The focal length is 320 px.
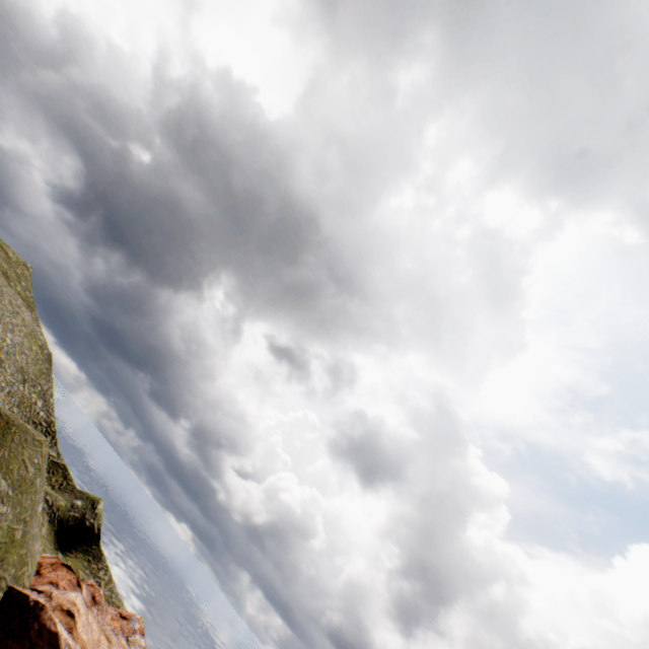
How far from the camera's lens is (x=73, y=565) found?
3328 centimetres

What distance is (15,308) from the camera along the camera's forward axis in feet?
161

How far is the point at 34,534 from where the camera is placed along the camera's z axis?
23.7 meters

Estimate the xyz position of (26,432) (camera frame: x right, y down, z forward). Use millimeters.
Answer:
(-22055, 8003, 24047)

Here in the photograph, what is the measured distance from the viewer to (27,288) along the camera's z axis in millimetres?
65875

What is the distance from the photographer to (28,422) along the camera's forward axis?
1714 inches

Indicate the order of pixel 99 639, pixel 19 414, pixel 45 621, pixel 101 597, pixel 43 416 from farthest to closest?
pixel 43 416 > pixel 19 414 > pixel 101 597 > pixel 99 639 > pixel 45 621

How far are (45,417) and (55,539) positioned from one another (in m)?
20.4

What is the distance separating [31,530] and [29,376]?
33.0m

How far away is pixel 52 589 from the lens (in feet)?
72.4

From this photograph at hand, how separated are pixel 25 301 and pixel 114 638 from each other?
60465mm

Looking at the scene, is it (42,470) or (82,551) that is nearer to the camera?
(42,470)

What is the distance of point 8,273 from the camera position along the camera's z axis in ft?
194

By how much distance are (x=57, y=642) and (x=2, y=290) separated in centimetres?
4684

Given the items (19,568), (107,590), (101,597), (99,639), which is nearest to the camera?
(19,568)

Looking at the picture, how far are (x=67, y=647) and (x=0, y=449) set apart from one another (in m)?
12.7

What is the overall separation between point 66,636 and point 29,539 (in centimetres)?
668

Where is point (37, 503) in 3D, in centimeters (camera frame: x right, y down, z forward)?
(-2103, 1309, 2373)

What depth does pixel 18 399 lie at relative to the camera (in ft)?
141

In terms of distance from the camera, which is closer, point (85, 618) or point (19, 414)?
point (85, 618)

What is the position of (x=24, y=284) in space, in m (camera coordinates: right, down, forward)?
(-60.54, -8.09, 65.56)

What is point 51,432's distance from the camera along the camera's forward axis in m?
46.1

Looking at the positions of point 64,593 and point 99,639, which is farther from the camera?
point 99,639
